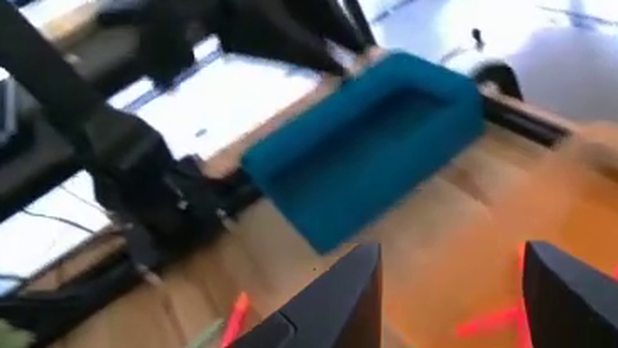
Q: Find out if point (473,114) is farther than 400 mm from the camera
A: Yep
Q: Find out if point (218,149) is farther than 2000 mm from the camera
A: Nope
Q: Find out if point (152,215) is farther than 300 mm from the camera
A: Yep
